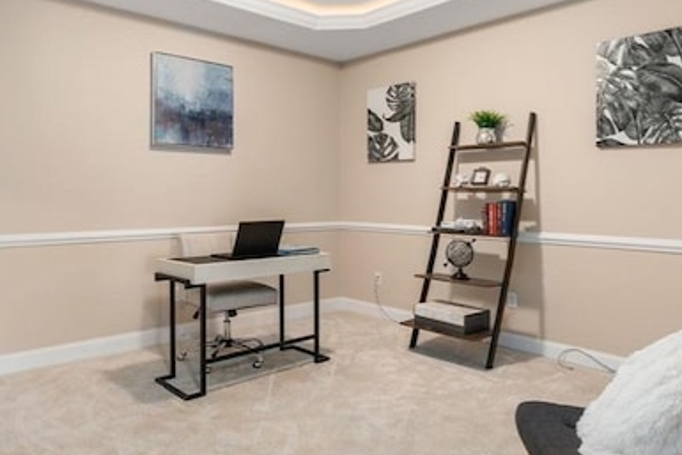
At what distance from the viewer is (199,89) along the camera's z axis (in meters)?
3.93

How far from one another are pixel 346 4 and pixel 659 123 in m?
2.22

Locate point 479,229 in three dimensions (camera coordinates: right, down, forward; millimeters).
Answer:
(925, 4, 3776)

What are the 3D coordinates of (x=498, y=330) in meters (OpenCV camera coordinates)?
(0.98, 0.64, 3.54)

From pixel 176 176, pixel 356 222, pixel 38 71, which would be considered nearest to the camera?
pixel 38 71

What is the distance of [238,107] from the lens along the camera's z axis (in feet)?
13.9

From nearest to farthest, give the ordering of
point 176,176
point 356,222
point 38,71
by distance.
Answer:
1. point 38,71
2. point 176,176
3. point 356,222

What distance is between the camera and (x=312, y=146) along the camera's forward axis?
15.9ft

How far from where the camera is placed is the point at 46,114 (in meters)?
3.21

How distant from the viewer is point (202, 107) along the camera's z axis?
3.96m

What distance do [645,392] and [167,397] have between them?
222 cm

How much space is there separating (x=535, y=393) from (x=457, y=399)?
454 millimetres

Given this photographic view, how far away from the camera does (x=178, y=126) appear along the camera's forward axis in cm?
382

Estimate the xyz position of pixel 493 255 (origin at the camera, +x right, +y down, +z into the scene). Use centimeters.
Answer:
(107, 19, 399)

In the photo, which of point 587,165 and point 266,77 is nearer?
point 587,165

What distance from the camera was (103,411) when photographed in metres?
2.64

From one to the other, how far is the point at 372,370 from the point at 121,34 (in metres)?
2.77

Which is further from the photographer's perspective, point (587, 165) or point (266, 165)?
point (266, 165)

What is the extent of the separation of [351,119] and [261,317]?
198 cm

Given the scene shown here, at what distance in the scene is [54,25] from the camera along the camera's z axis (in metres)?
3.20

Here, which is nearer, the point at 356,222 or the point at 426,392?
the point at 426,392

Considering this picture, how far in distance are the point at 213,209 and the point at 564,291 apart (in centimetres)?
254

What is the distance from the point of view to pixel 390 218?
4690 mm
